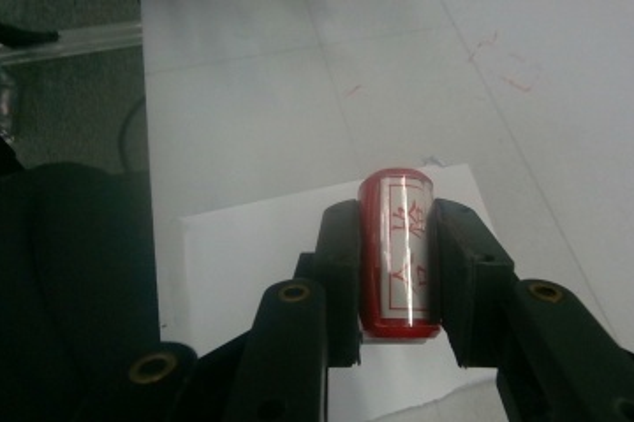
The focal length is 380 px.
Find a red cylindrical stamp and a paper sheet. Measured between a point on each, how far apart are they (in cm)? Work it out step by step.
Red cylindrical stamp: pixel (395, 194), depth: about 9.3 cm
Paper sheet: pixel (247, 240), depth: about 18.2 cm
Offset across the image: about 6.5 cm
Depth offset = 18.2 - 9.3 = 8.9 cm
Distance = sqrt(offset across the image^2 + depth offset^2) = sqrt(6.5^2 + 8.9^2) = 11.0 cm
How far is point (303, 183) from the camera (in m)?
0.20
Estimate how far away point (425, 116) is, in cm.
22.3
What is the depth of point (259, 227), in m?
0.18
